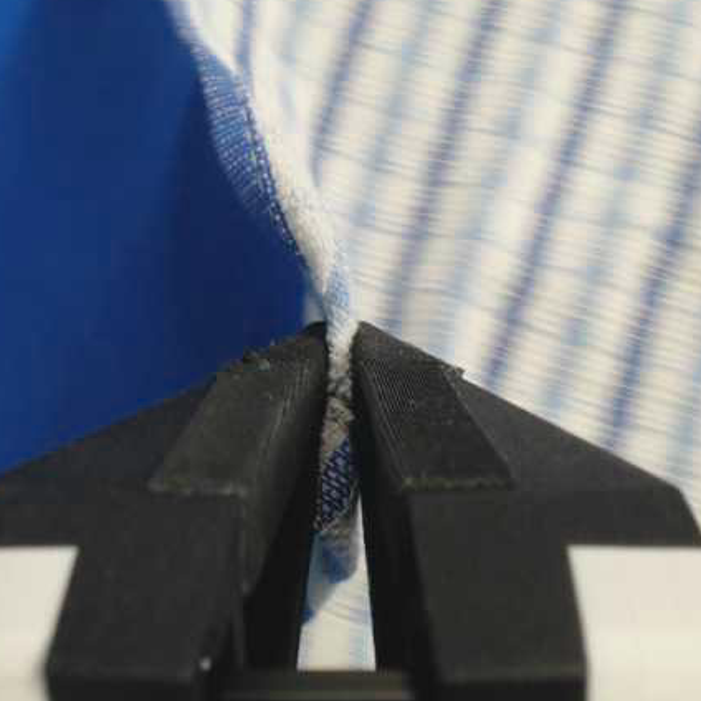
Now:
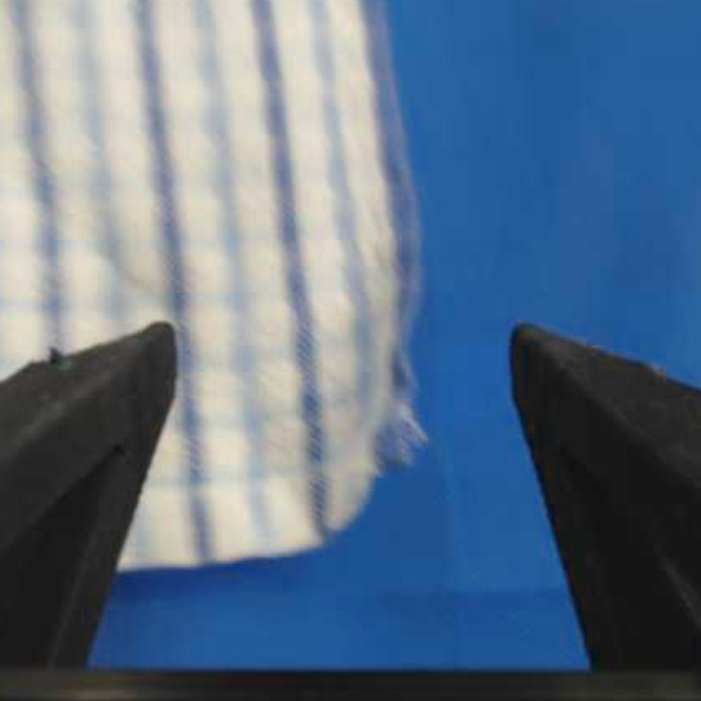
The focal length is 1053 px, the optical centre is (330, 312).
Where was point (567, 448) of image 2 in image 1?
on the gripper
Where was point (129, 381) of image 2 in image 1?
on the gripper
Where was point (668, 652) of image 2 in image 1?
on the gripper
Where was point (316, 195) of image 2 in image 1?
out of view
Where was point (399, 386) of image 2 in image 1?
out of view
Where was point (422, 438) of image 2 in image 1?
out of view
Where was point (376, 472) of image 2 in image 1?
out of view
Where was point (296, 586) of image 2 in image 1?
out of view
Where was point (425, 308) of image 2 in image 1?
out of view
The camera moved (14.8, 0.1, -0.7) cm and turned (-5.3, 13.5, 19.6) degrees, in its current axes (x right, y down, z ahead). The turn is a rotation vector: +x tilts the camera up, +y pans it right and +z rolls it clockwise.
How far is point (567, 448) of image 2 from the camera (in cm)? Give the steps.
Same point in image 1: it moves with the camera, so can't triangulate
Depth by eye ≈ 13.6 cm
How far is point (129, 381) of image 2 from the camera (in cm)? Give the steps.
Same point in image 1: it moves with the camera, so can't triangulate
Depth by eye ≈ 14.1 cm
